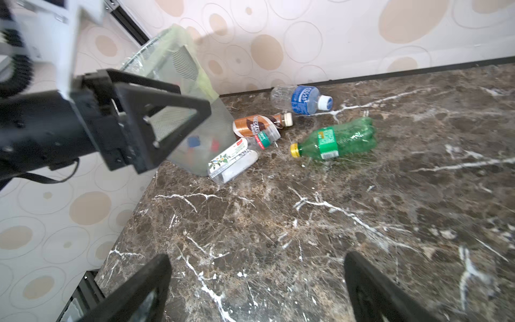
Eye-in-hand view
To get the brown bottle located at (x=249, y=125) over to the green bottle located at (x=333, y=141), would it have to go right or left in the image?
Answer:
right
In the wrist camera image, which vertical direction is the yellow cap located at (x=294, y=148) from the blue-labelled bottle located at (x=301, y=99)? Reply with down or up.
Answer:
down
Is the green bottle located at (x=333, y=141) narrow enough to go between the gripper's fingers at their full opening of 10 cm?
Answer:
Yes
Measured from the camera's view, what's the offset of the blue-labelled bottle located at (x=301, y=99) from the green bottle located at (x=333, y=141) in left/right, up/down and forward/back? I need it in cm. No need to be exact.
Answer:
4 to the left; 10 up; 9 forward
